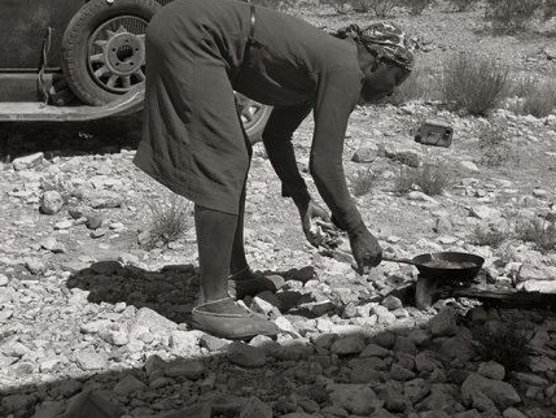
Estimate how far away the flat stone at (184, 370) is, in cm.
324.4
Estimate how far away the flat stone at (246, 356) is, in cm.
337.7
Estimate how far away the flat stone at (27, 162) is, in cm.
615.6
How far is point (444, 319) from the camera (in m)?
3.74
